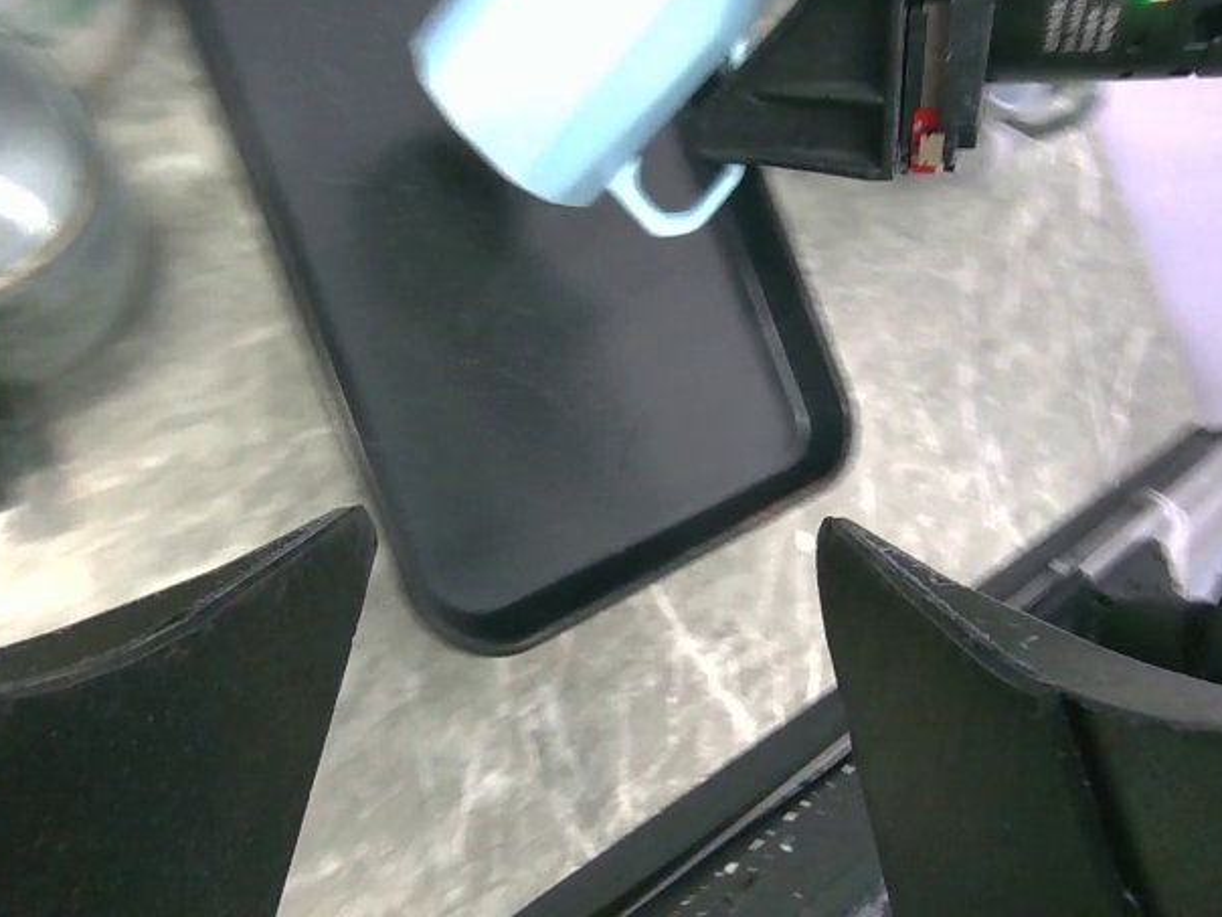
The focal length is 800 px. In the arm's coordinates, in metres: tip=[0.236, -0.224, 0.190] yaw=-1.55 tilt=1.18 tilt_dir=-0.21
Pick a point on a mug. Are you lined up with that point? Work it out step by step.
Mug: at (559, 55)
Going straight down, the gripper lands at: (389, 573)
Offset right in the image ≈ 0.017 m
Offset up in the image ≈ 0.158 m
Image right, in the arm's axes = (cos(yaw), sin(yaw)) = (cos(-1.55), sin(-1.55)) = (0.021, -1.000)
Image up, in the arm's axes = (-sin(yaw), cos(yaw)) = (1.000, 0.021)
Move = offset right × image right + offset up × image up = 0.017 × (0.021, -1.000) + 0.158 × (1.000, 0.021) = (0.158, -0.014) m
Target = tip + move = (0.236, -0.224) + (0.158, -0.014) = (0.394, -0.238) m
Distance to move = √(0.158² + (-0.014)²) = 0.159 m
Lined up (within 0.02 m)? 0.159 ≥ 0.02, so no
